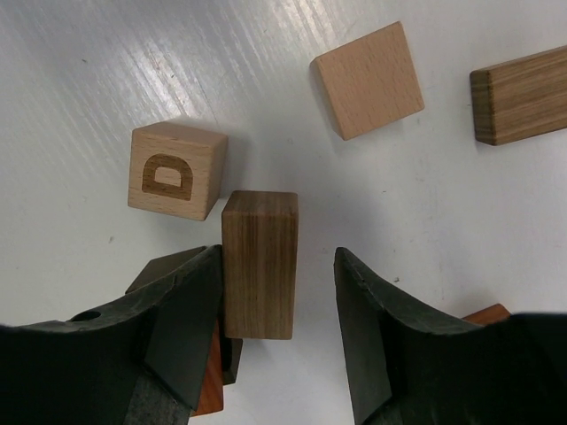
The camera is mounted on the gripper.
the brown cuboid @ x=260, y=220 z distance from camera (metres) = 0.129
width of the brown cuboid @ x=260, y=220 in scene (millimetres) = 28
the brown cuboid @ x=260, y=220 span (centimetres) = 6.3
